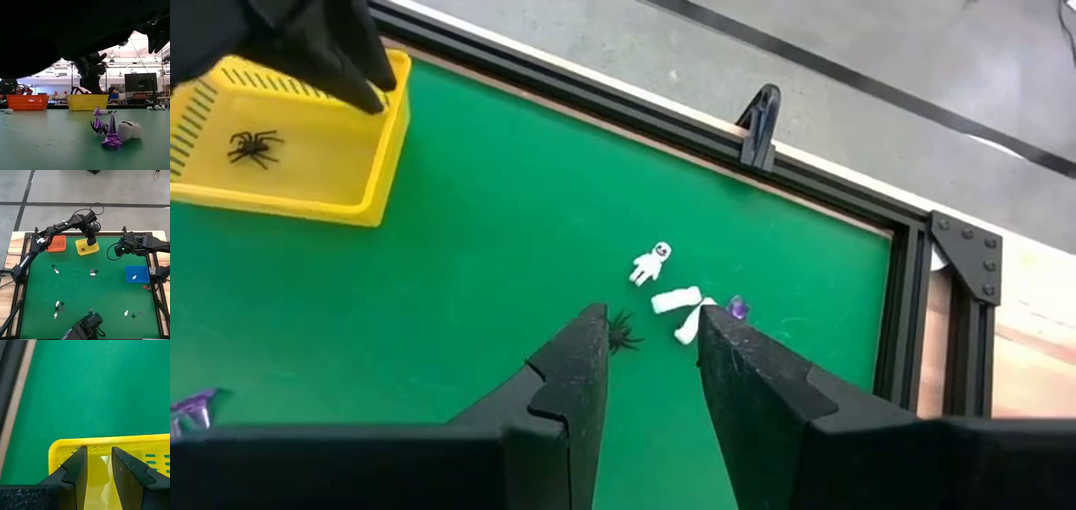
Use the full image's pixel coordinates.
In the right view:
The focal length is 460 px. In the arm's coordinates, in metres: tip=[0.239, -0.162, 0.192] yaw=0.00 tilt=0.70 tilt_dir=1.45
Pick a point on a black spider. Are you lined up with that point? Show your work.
Black spider: at (252, 146)
Going straight down, the gripper lands at: (606, 380)
Offset right in the image: about -0.244 m
Offset up in the image: about 0.150 m
Image right, in the arm's axes = (cos(yaw), sin(yaw)) = (cos(0.00), sin(0.00)) = (1.000, 0.000)
Image up, in the arm's axes = (-sin(yaw), cos(yaw)) = (0.000, 1.000)
Move = offset right * image right + offset up * image up = -0.244 * (1.000, 0.000) + 0.150 * (0.000, 1.000) = (-0.244, 0.150) m
New position = tip + move = (0.239, -0.162) + (-0.244, 0.150) = (-0.005, -0.012) m
Distance to move = sqrt((-0.244)^2 + 0.150^2) = 0.286 m
Lined up (within 0.02 m)? 0.286 >= 0.02, so no
